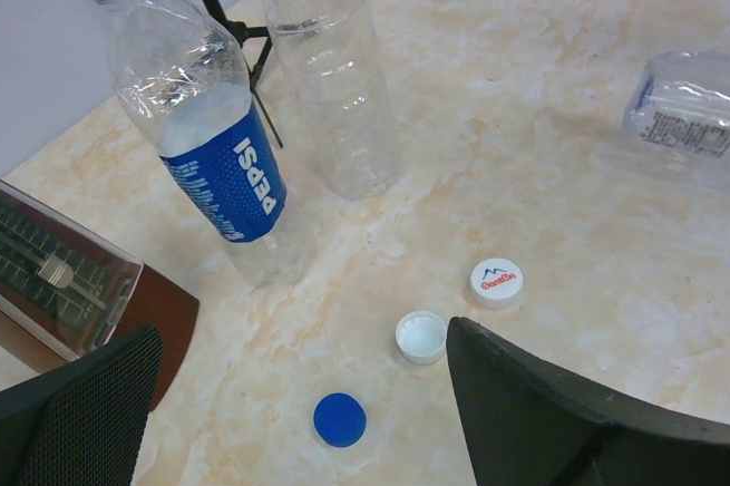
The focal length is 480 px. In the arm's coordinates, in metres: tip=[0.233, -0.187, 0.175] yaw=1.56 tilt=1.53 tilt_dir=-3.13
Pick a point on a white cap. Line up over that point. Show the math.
White cap: pixel (495, 275)
Going straight down, the gripper lands at: (393, 466)
Gap right in the image ≈ 0.078 m
Gap up in the image ≈ 0.105 m
Image right, in the arm's axes = (cos(yaw), sin(yaw)) = (cos(1.56), sin(1.56)) = (0.011, 1.000)
Image up, in the arm's axes = (-sin(yaw), cos(yaw)) = (-1.000, 0.011)
Move = gap right * image right + gap up * image up = 0.078 * (0.011, 1.000) + 0.105 * (-1.000, 0.011) = (-0.104, 0.079) m
Goal = tip + move = (0.233, -0.187) + (-0.104, 0.079) = (0.129, -0.108) m
Length of the move = sqrt((-0.104)^2 + 0.079^2) = 0.131 m
Lined up before moving (within 0.02 m)? 0.131 >= 0.02, so no
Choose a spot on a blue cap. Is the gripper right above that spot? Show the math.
Blue cap: pixel (337, 415)
Going straight down, the gripper lands at: (393, 466)
Gap right in the image ≈ -0.029 m
Gap up in the image ≈ 0.029 m
Image right, in the arm's axes = (cos(yaw), sin(yaw)) = (cos(1.56), sin(1.56)) = (0.011, 1.000)
Image up, in the arm's axes = (-sin(yaw), cos(yaw)) = (-1.000, 0.011)
Move = gap right * image right + gap up * image up = -0.029 * (0.011, 1.000) + 0.029 * (-1.000, 0.011) = (-0.029, -0.029) m
Goal = tip + move = (0.233, -0.187) + (-0.029, -0.029) = (0.204, -0.216) m
Length of the move = sqrt((-0.029)^2 + (-0.029)^2) = 0.041 m
Lined up (within 0.02 m)? 0.041 >= 0.02, so no
